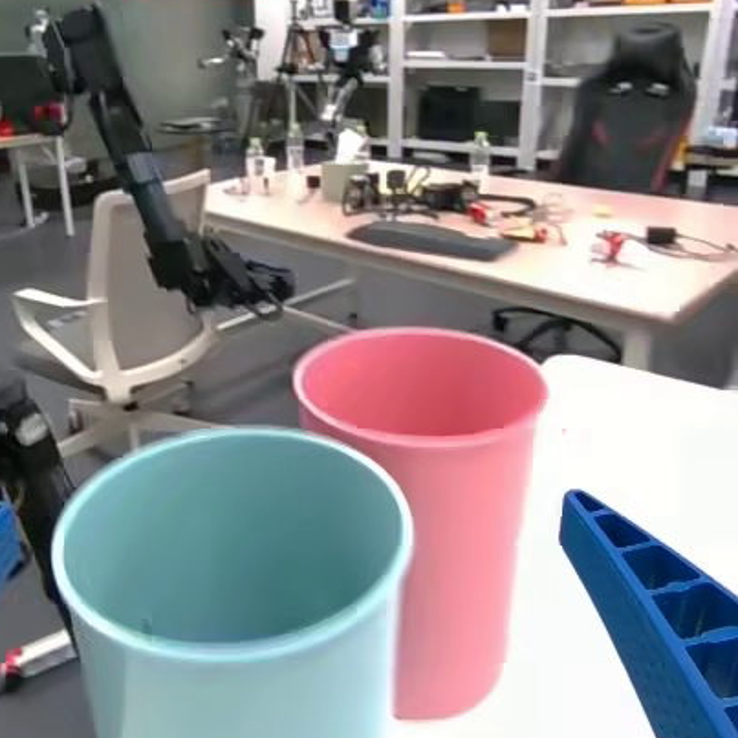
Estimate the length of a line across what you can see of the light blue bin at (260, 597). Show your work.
True size ≈ 13.3 cm
Edges: (83, 662), (392, 662)
Apparent size = 392 - 83 = 309 px
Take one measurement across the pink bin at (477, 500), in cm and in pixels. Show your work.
True size ≈ 24.2 cm
Edges: (399, 328), (504, 653)
Apparent size = sqrt((504 - 399)^2 + (653 - 328)^2) = 342 px
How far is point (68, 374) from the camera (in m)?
2.03
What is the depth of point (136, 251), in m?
1.88
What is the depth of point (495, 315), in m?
3.33
